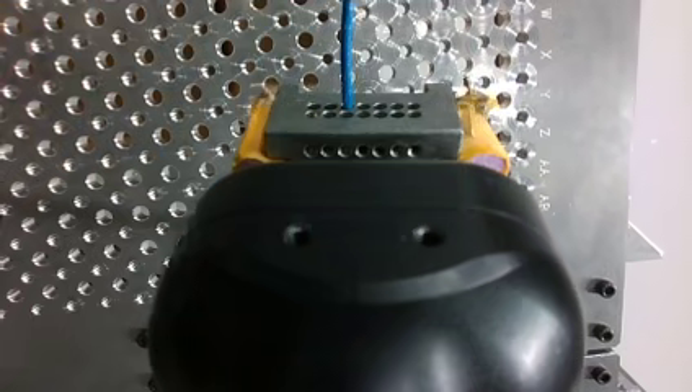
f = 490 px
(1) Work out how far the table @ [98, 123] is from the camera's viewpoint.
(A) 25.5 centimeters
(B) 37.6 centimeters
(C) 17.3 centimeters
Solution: (A)
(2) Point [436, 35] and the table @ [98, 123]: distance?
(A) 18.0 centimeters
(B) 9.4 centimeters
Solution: (A)
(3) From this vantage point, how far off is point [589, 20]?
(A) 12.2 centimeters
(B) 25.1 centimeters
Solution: (B)
